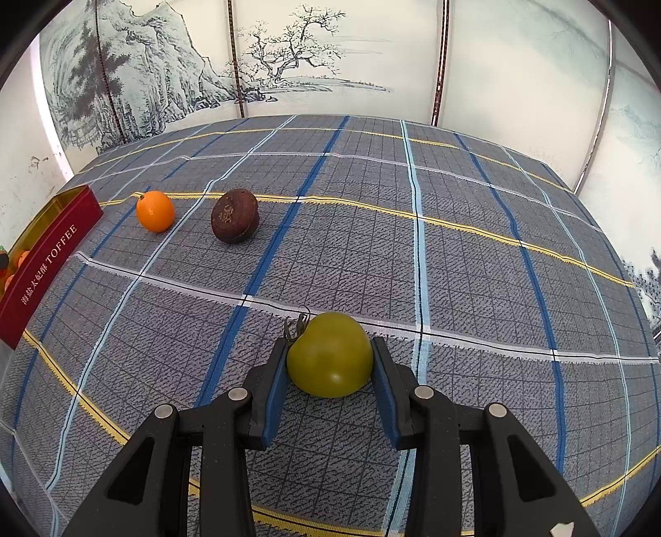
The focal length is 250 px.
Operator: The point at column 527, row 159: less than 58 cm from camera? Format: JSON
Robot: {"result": true}
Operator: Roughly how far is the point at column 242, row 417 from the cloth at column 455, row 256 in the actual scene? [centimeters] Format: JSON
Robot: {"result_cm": 16.9}
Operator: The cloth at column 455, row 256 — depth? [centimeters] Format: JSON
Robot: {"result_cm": 17.0}
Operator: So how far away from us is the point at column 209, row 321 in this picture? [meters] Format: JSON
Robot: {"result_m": 0.139}
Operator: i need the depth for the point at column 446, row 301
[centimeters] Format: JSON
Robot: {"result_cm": 14.5}
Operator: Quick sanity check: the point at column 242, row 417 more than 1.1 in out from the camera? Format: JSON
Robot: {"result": true}
